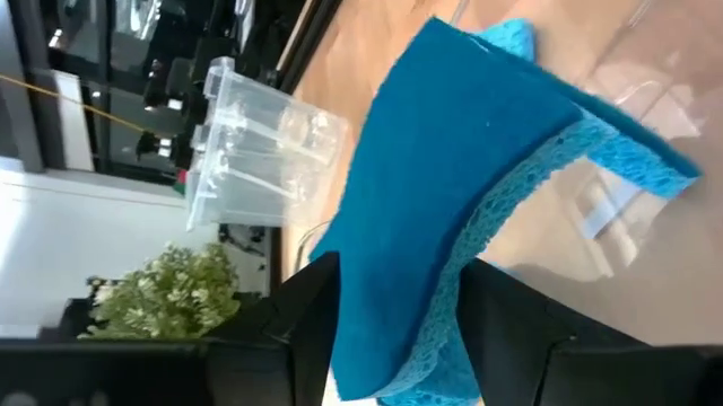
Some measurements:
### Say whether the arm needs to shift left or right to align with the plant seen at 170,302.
left

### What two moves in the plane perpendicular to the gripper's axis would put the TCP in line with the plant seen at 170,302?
left: 204 millimetres; down: 157 millimetres

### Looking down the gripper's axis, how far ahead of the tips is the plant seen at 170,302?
209 millimetres

